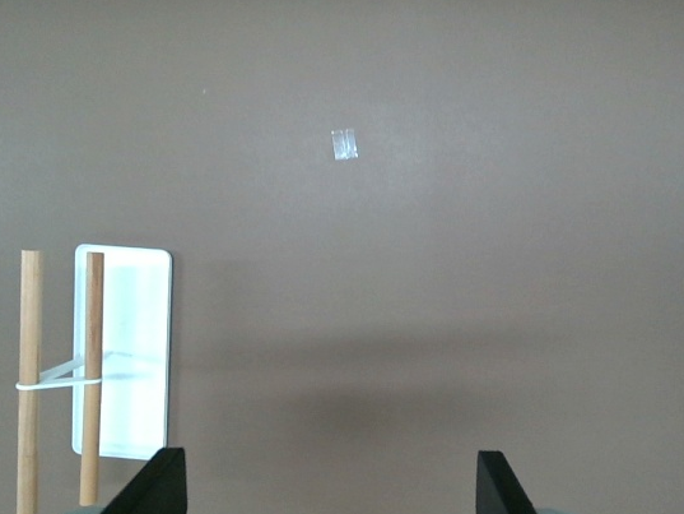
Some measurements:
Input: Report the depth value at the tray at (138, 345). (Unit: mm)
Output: 556 mm.
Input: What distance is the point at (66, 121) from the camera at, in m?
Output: 0.557 m.
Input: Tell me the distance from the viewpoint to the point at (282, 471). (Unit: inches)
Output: 21.8 in.
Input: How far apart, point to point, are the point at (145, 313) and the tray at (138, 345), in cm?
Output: 3.7 cm.
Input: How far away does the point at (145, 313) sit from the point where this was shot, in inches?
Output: 21.8 in.
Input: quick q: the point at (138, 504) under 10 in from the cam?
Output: Yes.
